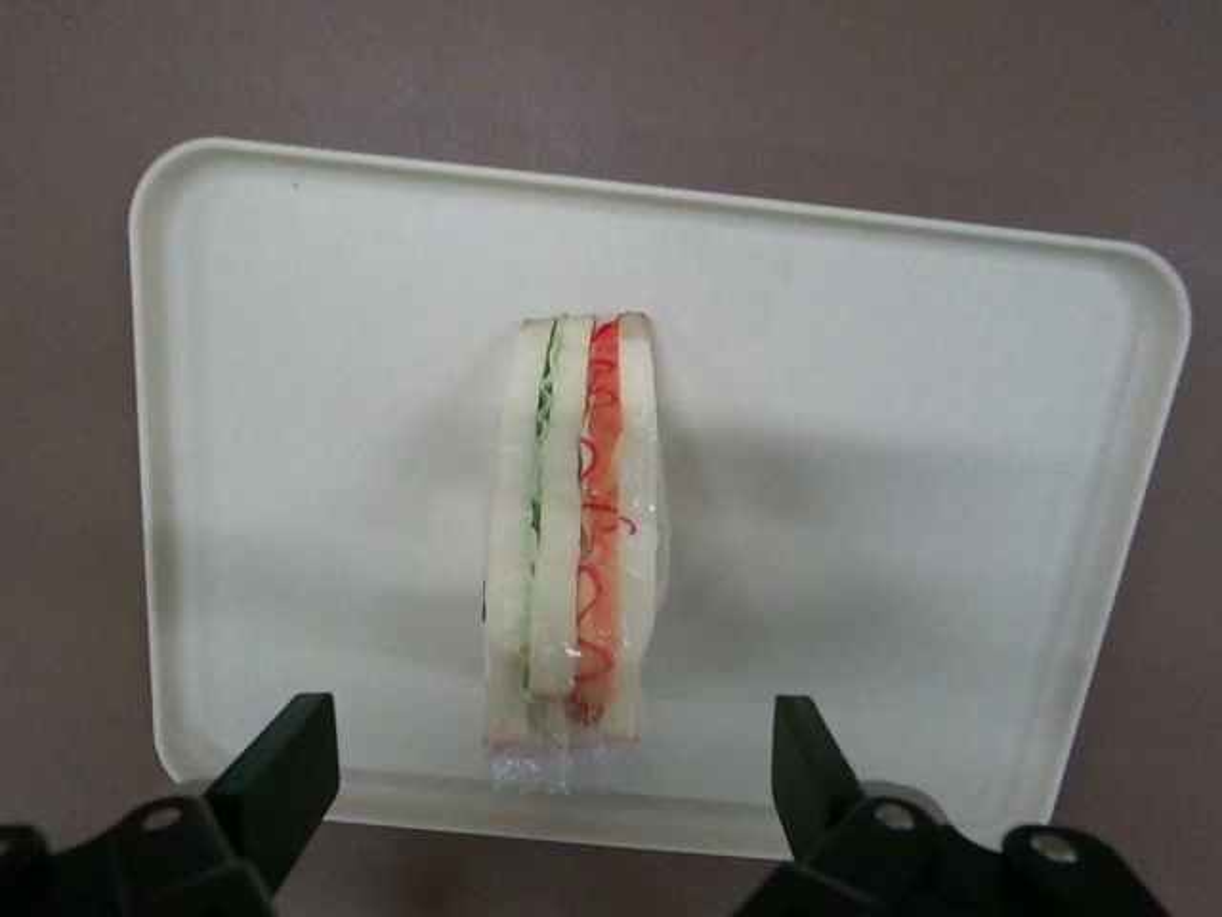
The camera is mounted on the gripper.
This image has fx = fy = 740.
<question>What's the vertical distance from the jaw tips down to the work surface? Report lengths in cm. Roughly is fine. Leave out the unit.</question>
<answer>13</answer>
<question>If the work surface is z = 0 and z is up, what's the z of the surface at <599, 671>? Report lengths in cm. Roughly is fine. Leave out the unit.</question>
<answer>8</answer>
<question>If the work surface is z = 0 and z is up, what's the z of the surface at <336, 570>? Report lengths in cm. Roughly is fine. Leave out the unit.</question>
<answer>0</answer>
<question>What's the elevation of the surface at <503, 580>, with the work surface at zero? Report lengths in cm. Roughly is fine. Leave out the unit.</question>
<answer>7</answer>
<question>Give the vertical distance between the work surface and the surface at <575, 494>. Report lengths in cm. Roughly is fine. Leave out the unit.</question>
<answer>6</answer>
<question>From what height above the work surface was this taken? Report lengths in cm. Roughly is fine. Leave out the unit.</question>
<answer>28</answer>
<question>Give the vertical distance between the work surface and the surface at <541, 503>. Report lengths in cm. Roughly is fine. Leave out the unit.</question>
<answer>6</answer>
